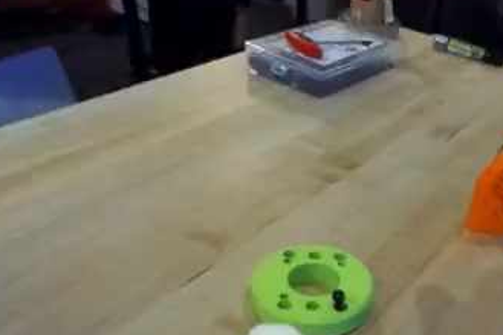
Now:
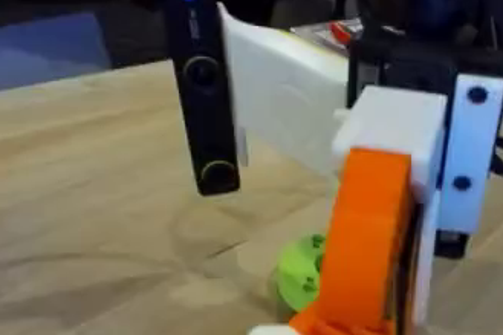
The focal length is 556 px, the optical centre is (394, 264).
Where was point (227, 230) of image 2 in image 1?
[196, 256]
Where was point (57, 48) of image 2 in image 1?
[19, 87]
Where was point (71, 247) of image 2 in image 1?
[39, 292]
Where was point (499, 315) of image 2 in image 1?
[479, 308]
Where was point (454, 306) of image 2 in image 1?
[434, 304]
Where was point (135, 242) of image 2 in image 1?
[104, 279]
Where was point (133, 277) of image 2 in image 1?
[106, 315]
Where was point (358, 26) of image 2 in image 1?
[313, 32]
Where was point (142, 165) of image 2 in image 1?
[106, 200]
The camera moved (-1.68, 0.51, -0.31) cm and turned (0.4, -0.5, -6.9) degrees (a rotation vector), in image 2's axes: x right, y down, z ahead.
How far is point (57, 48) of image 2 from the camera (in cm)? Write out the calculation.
Same point in image 1: (19, 87)
Lens distortion: small
With the camera's turn undone = (19, 87) rotated by (-0.4, 0.5, 6.9) degrees = (50, 49)
Parallax in x = 50 − 57 = -7 px, too small to triangulate
Estimated depth ≈ 144.1 cm
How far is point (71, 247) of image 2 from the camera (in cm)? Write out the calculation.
Same point in image 1: (39, 292)
Lens distortion: small
With the camera's turn undone = (39, 292) rotated by (-0.4, 0.5, 6.9) degrees = (45, 253)
Parallax in x = 45 − 71 = -26 px
Pixels from centre = 45 − 394 = -349 px
Depth = (focal length × move right − pixels from centre × move ahead) / parallax = (556 × (-1.68) − (-349) × (-0.31)) / (-26) = (-934.08 − 108.19) / (-26) = -1042.27 / (-26) = 40.1 cm
